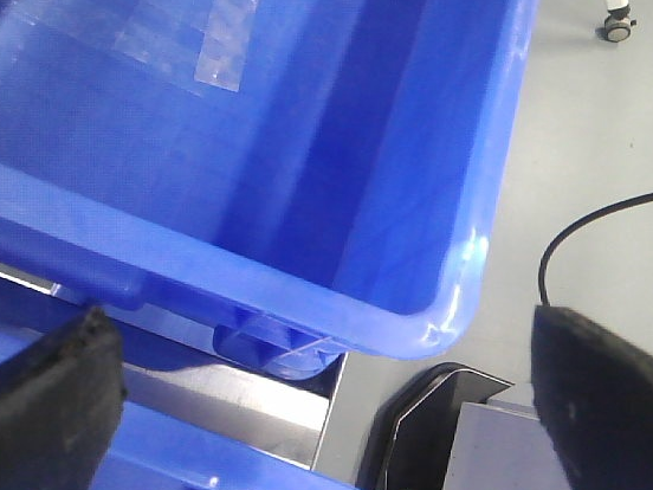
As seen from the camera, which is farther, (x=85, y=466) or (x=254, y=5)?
(x=254, y=5)

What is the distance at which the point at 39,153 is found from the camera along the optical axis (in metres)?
0.338

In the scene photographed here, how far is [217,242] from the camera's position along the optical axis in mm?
355

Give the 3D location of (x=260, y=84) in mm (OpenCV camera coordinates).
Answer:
(-45, -111, 397)

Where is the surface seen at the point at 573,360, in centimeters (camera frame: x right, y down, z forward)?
(3.7, 1.7, 8.8)

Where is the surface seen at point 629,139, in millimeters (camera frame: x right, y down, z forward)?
(761, -266, 1459)

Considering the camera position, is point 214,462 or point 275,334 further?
point 275,334

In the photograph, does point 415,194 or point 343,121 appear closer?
point 415,194

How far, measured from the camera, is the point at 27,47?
0.353m

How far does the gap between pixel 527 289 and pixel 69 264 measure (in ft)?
4.016

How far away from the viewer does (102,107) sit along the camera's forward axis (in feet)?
1.173

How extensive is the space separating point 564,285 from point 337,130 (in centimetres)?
105.9

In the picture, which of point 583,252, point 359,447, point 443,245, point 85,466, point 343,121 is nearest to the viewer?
point 85,466

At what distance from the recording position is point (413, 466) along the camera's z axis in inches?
40.92

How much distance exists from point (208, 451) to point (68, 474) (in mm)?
92

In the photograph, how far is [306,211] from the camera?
37.8cm

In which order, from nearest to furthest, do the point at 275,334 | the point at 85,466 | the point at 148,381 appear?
the point at 85,466 < the point at 275,334 < the point at 148,381

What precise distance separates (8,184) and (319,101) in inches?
10.25

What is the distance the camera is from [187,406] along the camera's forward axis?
31.6cm

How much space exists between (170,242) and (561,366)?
13.0 cm

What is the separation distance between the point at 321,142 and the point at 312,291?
0.219m

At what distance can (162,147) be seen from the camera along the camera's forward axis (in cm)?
36.2

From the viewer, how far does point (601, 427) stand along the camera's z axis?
83mm
